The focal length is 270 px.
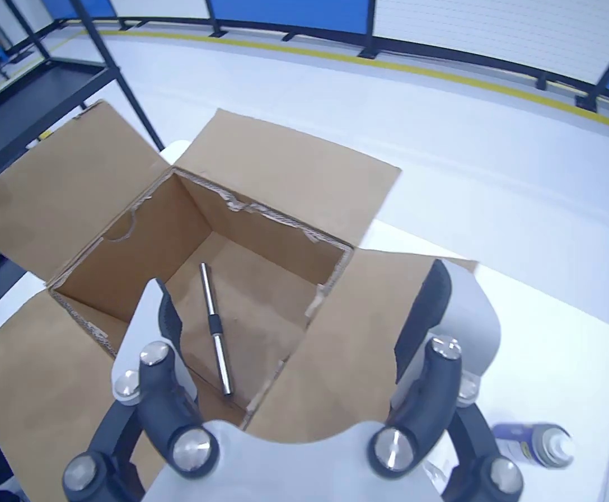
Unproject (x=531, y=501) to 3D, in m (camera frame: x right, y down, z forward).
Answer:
(0.268, 0.296, 0.286)

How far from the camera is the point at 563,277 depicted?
1082mm

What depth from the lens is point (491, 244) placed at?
119.0 cm

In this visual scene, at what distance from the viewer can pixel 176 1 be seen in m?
2.436

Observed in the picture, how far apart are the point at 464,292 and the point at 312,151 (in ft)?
1.057

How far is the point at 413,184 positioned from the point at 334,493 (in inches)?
59.38

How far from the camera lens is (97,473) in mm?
63

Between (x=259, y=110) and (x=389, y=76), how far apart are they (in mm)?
987

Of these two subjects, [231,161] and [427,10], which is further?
[427,10]

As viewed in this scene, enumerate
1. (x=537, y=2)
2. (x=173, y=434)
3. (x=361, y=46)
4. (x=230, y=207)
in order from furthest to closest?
(x=361, y=46) > (x=537, y=2) > (x=230, y=207) > (x=173, y=434)

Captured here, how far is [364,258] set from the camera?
0.292 meters

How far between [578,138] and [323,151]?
1.983 metres

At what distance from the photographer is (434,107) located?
169.4 centimetres

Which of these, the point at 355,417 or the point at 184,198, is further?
the point at 184,198

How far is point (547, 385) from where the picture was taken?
345 mm

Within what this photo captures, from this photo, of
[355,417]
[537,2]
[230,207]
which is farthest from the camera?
[537,2]

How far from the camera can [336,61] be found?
2.071 metres

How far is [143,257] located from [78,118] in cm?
20.7

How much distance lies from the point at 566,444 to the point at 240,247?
1.606 feet

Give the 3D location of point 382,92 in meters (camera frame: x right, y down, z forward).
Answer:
(0.534, -1.085, 1.825)

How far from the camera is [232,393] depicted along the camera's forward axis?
1.219 feet

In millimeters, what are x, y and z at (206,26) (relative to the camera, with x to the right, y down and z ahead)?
(-984, -2239, 2606)
